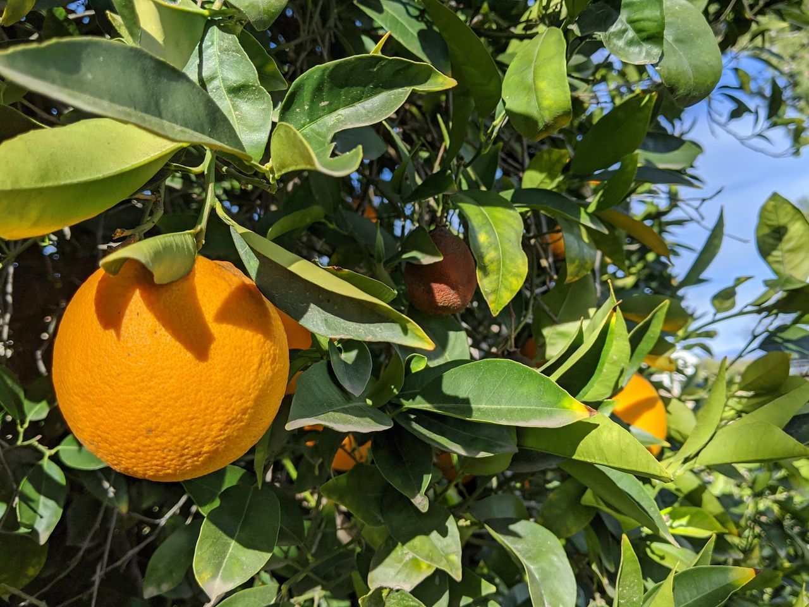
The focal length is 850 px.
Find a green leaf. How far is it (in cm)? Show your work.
Location: (320, 294)
Endpoints: (217, 210), (430, 348)
Size in the image = √((430 − 217)² + (348 − 210)²) = 254 px
Real size ≈ 8.5 cm
Distance from the camera = focal length × real size / size in the image = 850 × 8.5 / 254 = 28.4 cm
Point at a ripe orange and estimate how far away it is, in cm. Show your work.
Location: (170, 369)
Endpoints: (54, 380), (288, 358)
Size in the image = √((288 − 54)² + (380 − 358)²) = 235 px
Real size ≈ 8.0 cm
Distance from the camera = focal length × real size / size in the image = 850 × 8.0 / 235 = 28.9 cm
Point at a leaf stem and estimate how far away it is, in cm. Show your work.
Location: (207, 197)
Endpoints: (198, 250), (212, 152)
Size in the image = √((212 − 198)² + (250 − 152)²) = 99 px
Real size ≈ 3.5 cm
Distance from the camera = focal length × real size / size in the image = 850 × 3.5 / 99 = 30.1 cm
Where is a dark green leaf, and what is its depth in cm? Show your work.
Location: (499, 396)
Endpoints: (407, 399), (586, 409)
Size in the image = √((586 − 407)² + (409 − 399)²) = 179 px
Real size ≈ 7.0 cm
Distance from the camera = focal length × real size / size in the image = 850 × 7.0 / 179 = 33.2 cm
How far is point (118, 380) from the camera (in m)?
0.280
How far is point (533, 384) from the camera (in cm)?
32.6
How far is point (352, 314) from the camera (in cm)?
28.1
